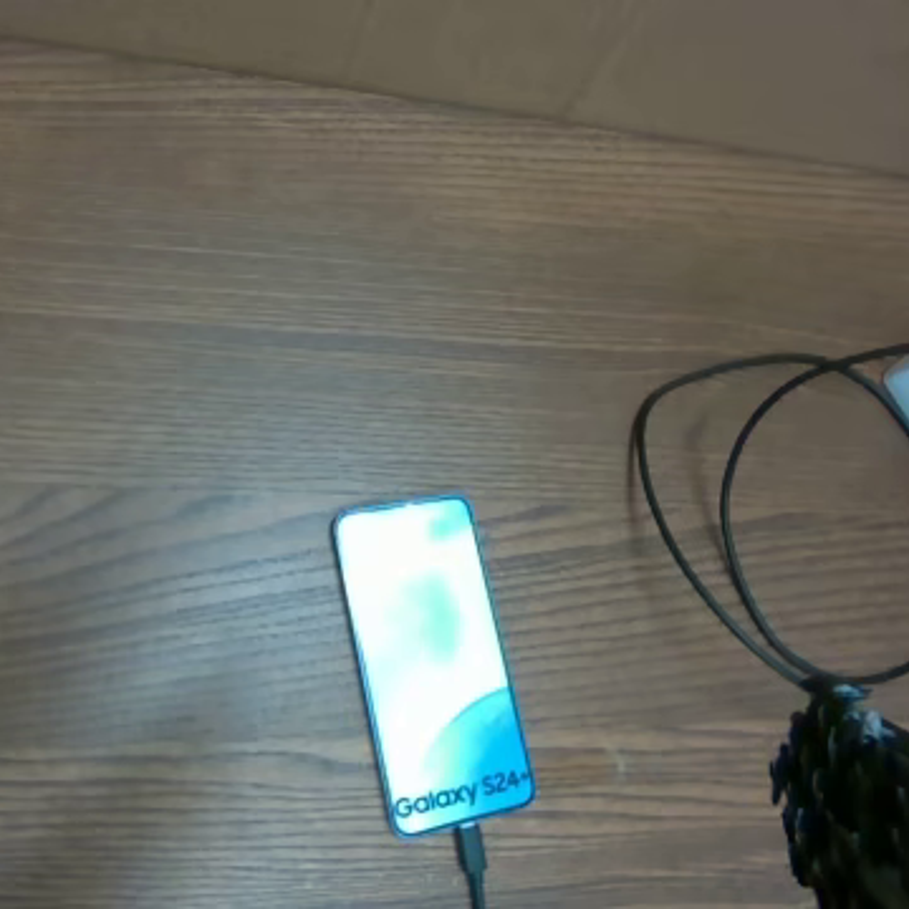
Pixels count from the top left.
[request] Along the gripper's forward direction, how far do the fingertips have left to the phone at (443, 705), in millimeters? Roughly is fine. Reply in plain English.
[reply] Along the gripper's pointing direction, the phone at (443, 705) lies ahead of the fingertips by 236 millimetres.
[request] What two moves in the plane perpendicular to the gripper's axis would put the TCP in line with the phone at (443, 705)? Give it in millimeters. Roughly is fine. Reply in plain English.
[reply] To center the phone at (443, 705) on the tool axis, the gripper moves 50 millimetres right and 214 millimetres down.
